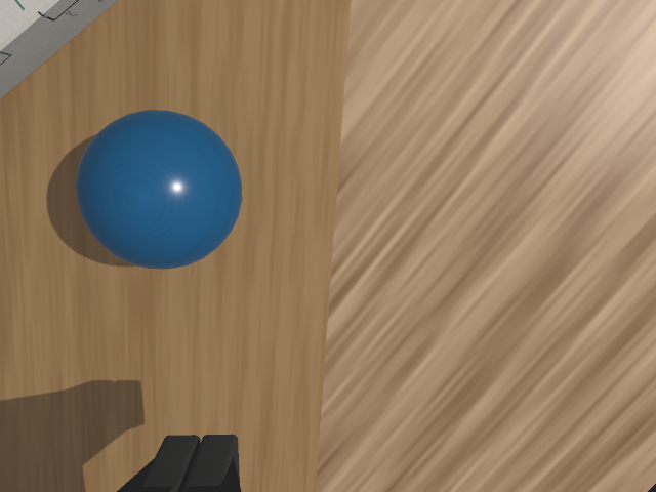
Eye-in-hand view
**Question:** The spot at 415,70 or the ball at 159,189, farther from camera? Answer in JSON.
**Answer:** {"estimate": "spot at 415,70"}

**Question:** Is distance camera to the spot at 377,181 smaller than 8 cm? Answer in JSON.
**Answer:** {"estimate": false}

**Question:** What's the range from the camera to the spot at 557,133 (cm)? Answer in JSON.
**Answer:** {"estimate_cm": 14.9}

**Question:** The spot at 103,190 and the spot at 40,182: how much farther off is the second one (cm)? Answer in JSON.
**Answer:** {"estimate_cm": 3.8}

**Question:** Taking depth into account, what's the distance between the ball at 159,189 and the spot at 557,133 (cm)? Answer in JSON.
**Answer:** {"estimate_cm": 11.0}

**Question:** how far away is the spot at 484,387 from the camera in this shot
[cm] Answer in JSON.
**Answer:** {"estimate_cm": 16.5}

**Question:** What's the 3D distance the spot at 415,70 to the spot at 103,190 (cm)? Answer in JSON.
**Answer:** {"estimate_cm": 8.8}

